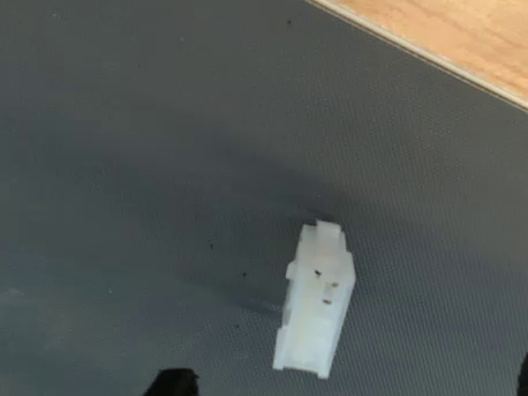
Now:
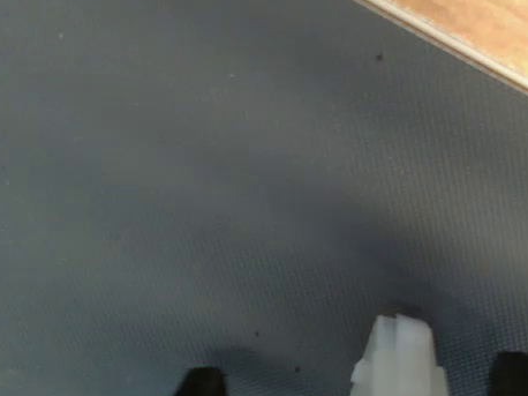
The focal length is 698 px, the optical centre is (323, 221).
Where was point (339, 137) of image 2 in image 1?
[264, 85]
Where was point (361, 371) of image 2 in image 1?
[292, 268]
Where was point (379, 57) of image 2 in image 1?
[289, 22]
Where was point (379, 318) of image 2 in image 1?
[304, 226]
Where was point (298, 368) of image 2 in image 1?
[244, 274]
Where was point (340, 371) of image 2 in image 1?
[277, 273]
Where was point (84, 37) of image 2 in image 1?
[71, 16]
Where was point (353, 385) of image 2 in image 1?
[288, 282]
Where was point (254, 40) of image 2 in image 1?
[197, 14]
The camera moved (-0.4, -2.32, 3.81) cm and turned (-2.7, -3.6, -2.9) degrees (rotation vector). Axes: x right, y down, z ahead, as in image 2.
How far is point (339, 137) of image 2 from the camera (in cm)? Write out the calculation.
In image 1: (264, 85)
Lens distortion: small
Corrected for the turn = (264, 85) rotated by (2.7, 3.6, 2.9) degrees = (315, 49)
Shift in y = 49 − 137 = -88 px
Pixels from centre = 49 − 221 = -172 px
Depth = (focal length × move down − pixels from centre × move ahead) / shift = (698 × (-2.32) − (-172) × 3.81) / (-88) = (-1619.36 − (-655.32)) / (-88) = -964.04 / (-88) = 11.0 cm
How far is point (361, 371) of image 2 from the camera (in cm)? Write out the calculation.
In image 1: (292, 268)
Lens distortion: small
Corrected for the turn = (292, 268) rotated by (2.7, 3.6, 2.9) degrees = (334, 234)
Shift in y = 234 − 371 = -137 px
Pixels from centre = 234 − 221 = 13 px
Depth = (focal length × move down − pixels from centre × move ahead) / shift = (698 × (-2.32) − 13 × 3.81) / (-137) = (-1619.36 − 49.53) / (-137) = -1668.89 / (-137) = 12.2 cm
